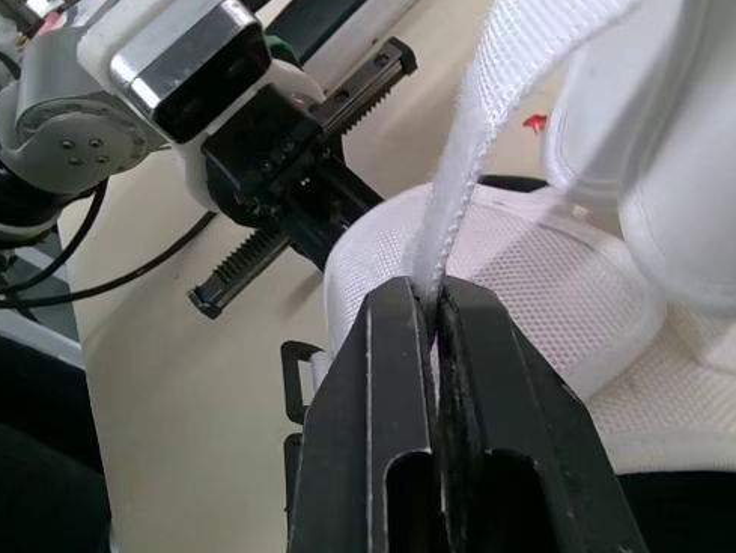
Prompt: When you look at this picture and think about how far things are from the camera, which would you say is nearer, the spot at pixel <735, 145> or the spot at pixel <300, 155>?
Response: The spot at pixel <735, 145>.

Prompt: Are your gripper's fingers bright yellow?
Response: No, they're black.

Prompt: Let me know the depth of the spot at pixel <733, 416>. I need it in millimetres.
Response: 105mm.

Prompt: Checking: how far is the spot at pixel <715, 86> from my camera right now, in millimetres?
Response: 91mm.

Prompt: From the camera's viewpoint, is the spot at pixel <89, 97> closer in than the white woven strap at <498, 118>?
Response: No.

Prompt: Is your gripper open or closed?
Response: Closed, pinching a strap

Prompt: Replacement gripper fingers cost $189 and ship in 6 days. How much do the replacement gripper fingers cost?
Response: The replacement gripper fingers cost $189.

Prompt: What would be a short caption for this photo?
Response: Robot gripper handling white mesh gear

